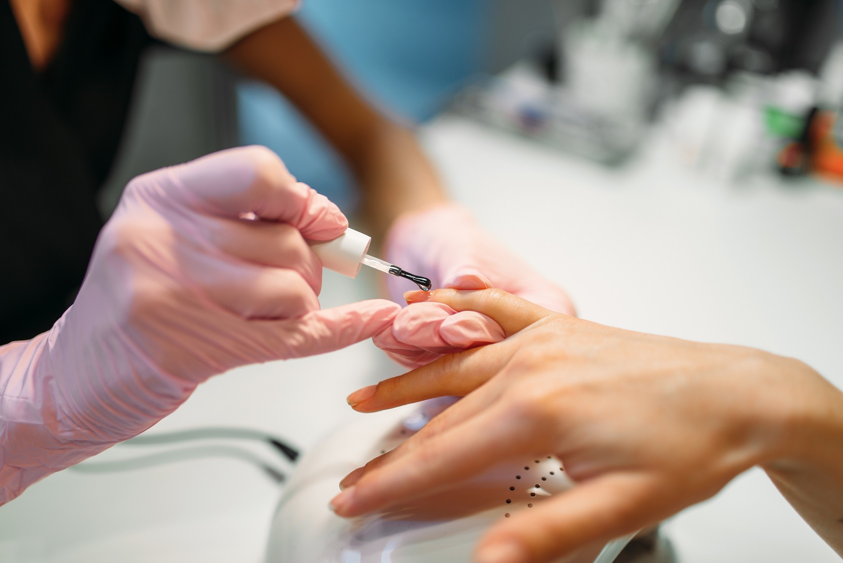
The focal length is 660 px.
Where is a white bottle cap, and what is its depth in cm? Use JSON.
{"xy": [343, 252], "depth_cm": 32.1}
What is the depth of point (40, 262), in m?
0.48
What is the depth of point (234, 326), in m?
0.29
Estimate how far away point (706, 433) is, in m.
0.27
